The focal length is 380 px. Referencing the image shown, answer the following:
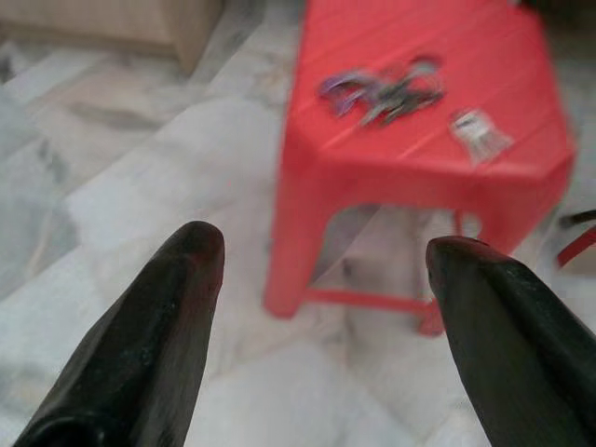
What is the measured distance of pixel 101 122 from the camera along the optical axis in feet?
2.941

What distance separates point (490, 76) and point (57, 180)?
85.7 cm

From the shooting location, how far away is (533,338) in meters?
0.061

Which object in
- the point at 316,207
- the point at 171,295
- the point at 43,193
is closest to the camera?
the point at 171,295

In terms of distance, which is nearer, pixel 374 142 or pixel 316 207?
pixel 374 142

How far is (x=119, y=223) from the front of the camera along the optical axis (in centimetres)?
78.6

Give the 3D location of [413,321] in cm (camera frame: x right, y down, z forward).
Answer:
(20.9, 17.8, 69.8)

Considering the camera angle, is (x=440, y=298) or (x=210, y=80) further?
(x=210, y=80)

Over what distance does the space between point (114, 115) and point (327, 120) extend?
75.7cm

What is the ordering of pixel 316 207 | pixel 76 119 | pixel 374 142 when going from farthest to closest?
1. pixel 76 119
2. pixel 316 207
3. pixel 374 142

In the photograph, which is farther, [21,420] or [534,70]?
[21,420]

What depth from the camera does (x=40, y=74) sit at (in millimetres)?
963

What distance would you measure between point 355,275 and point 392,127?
0.450 metres

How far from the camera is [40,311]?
69.6 cm

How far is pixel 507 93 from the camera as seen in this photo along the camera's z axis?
1.186 feet

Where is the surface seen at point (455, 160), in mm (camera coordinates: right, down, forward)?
(132, -55, 320)

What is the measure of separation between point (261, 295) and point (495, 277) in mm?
661

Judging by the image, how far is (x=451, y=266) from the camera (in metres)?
0.091

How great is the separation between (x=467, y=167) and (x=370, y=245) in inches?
18.49

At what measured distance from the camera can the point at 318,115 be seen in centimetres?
34.2

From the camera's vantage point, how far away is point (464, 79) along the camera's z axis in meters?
0.368

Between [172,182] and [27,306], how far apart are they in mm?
358

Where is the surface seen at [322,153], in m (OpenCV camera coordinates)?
(0.020, -0.061, 0.324)
